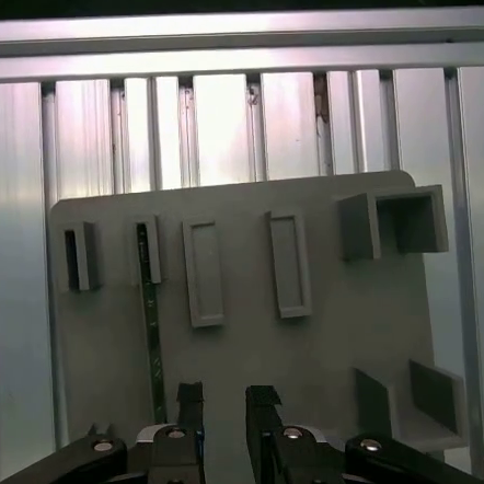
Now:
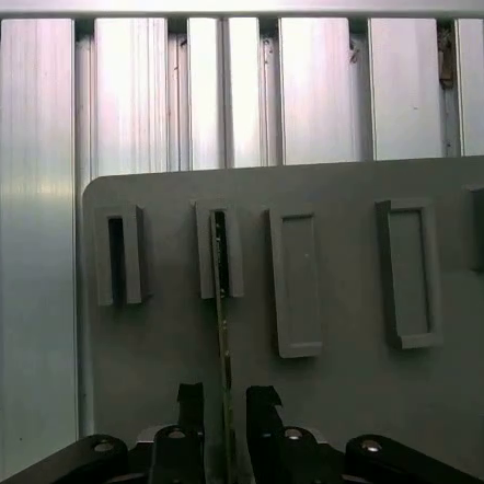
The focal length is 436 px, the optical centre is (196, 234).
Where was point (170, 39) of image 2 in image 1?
[113, 93]
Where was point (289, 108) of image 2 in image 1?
[202, 143]
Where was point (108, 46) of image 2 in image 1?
[66, 100]
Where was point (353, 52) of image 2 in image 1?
[253, 96]
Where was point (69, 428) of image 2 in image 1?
[46, 385]
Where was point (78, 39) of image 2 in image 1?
[44, 95]
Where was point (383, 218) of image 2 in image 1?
[268, 224]
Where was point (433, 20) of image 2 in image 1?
[309, 73]
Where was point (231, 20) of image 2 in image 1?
[158, 78]
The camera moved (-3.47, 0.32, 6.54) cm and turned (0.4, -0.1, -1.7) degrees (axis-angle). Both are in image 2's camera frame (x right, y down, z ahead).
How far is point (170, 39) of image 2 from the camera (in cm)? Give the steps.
In image 1: (113, 93)
Lens distortion: small
Without the rotation = (113, 93) rotated by (-0.4, 0.1, 1.7) degrees = (118, 94)
Shift in y = 94 − 39 = 55 px
Pixels from centre = 94 − 234 = -140 px
Depth = (focal length × move down − pixels from centre × move ahead) / shift = (436 × 0.32 − (-140) × 6.54) / 55 = (139.52 − (-915.6)) / 55 = 1055.12 / 55 = 19.2 cm
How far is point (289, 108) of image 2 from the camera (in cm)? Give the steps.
In image 1: (202, 143)
Lens distortion: small
Without the rotation = (202, 143) rotated by (-0.4, 0.1, 1.7) degrees = (205, 146)
Shift in x = 205 − 289 = -84 px
Pixels from centre = 205 − 196 = 9 px
Depth = (focal length × move right − pixels from centre × move ahead) / shift = (436 × (-3.47) − 9 × 6.54) / (-84) = (-1512.92 − 58.86) / (-84) = -1571.78 / (-84) = 18.7 cm
